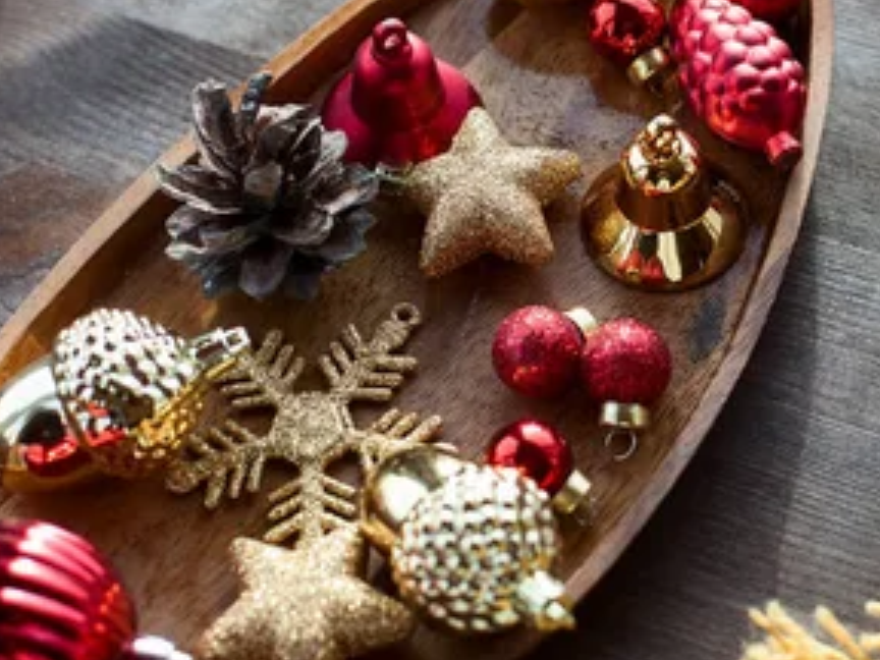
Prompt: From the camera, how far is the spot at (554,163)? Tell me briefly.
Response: 63 cm from the camera.

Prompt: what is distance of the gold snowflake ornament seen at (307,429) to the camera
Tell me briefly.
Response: 62 cm.

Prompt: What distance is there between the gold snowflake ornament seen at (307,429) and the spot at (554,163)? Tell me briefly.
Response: Roughly 8 cm in a straight line.

